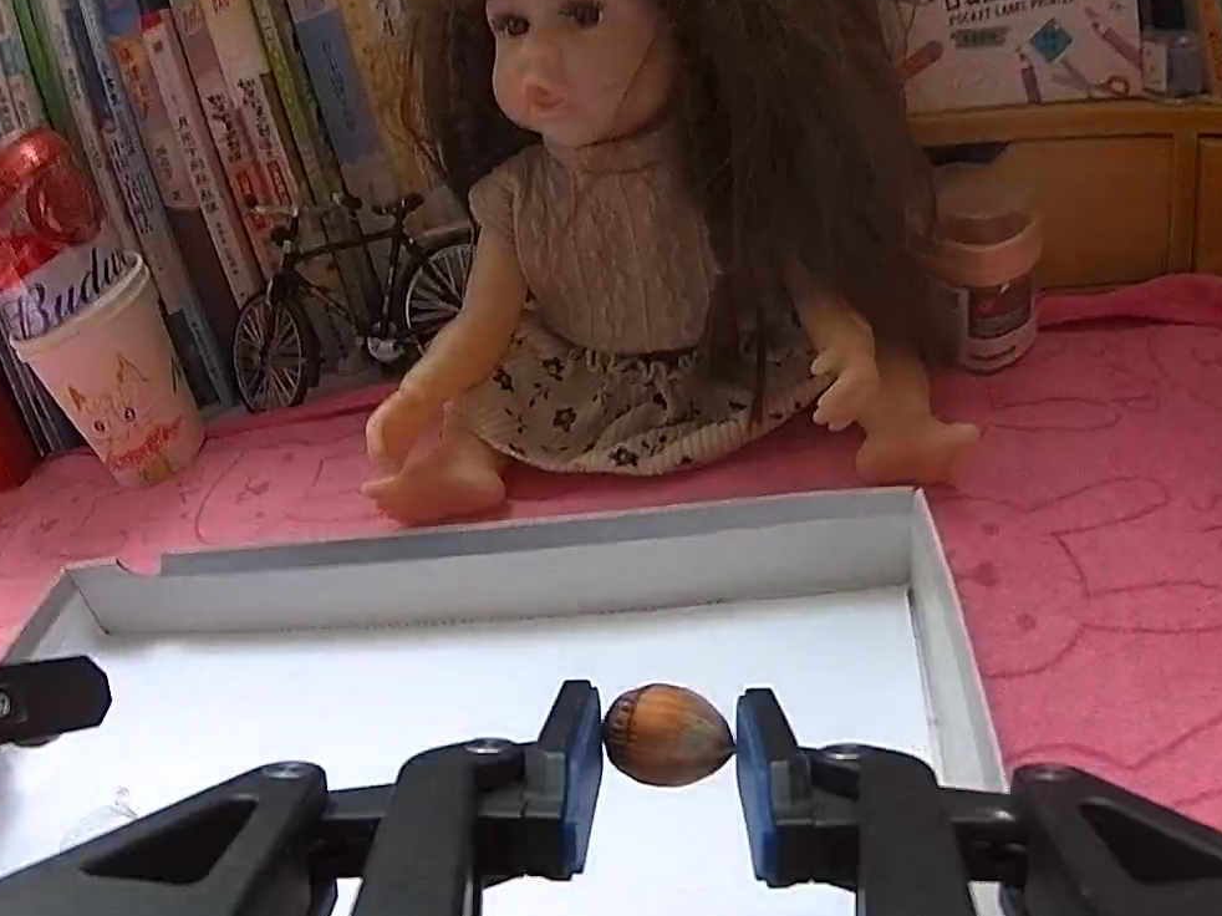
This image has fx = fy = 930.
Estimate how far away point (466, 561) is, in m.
0.272
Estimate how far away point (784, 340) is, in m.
0.318
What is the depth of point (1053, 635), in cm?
24.0
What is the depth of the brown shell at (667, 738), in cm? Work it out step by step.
Real size ~ 1.6 cm
Edges: (654, 685), (679, 786)
Size in the image = sqrt((679 - 654)**2 + (786 - 685)**2) = 104 px
Distance from the camera = focal length * real size / size in the image = 930 * 1.6 / 104 = 14.3 cm
